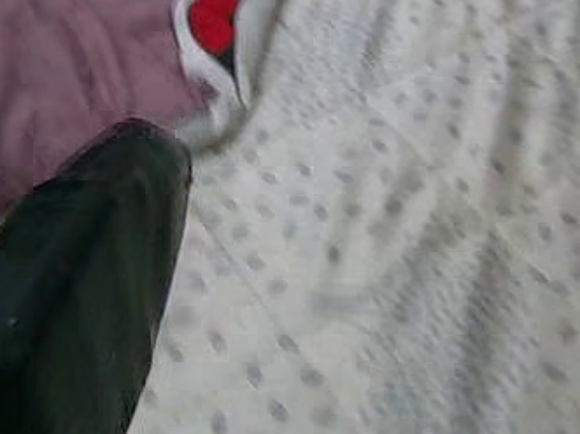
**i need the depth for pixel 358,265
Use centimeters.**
30.4 centimeters from the camera.

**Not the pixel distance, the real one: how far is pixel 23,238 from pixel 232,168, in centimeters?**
Straight line: 27.1 centimeters.

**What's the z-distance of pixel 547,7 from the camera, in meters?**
The camera is 0.397 meters from pixel 547,7.

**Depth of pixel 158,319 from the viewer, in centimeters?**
9.9 centimeters, roughly.

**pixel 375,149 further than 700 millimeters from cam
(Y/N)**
N

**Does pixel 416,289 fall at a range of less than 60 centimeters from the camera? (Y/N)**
Y

